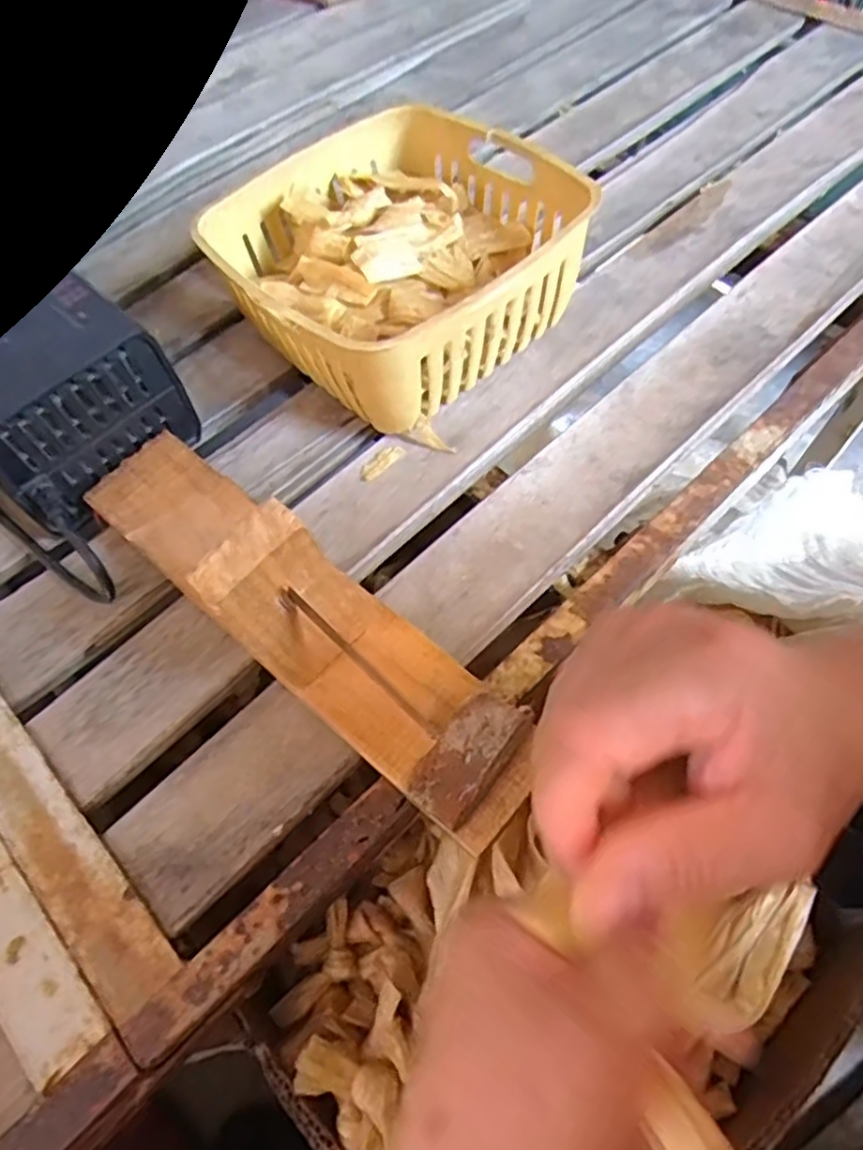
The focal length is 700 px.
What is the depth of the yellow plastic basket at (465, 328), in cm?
42.2
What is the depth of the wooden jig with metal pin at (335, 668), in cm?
30.9
